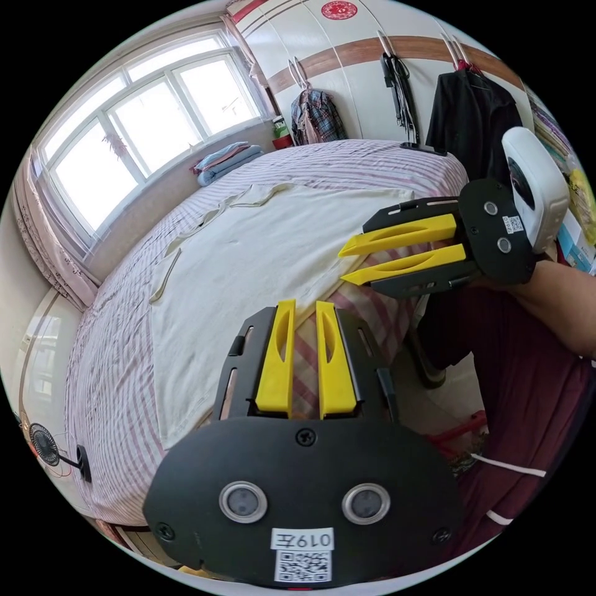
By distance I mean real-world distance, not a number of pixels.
Any idea how far the point at (189, 218) is from the point at (300, 220)? Tell me briefly. 1015 mm
Please tell me the depth of the point at (292, 261) as seen from the camera. Tell me briefly. Somewhere near 348 mm.
Estimate the camera's range to the point at (166, 378). Tell me briefly. The point at (166, 378) sits about 291 mm away.
Estimate the distance from the camera to the point at (421, 405). Tell me briefly. Approximately 665 mm.
